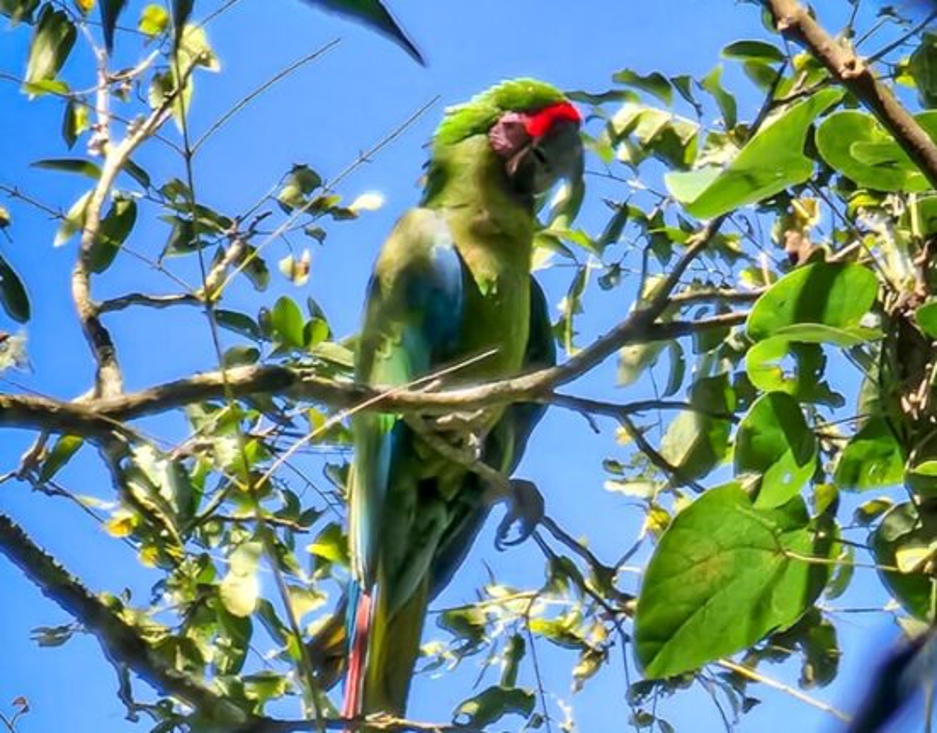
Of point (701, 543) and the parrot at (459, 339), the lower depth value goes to point (701, 543).
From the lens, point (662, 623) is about 114.9 centimeters away.
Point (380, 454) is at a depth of 185.3 centimeters.
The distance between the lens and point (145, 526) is 156.4 centimeters.
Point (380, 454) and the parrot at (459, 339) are 17.1 centimeters apart.
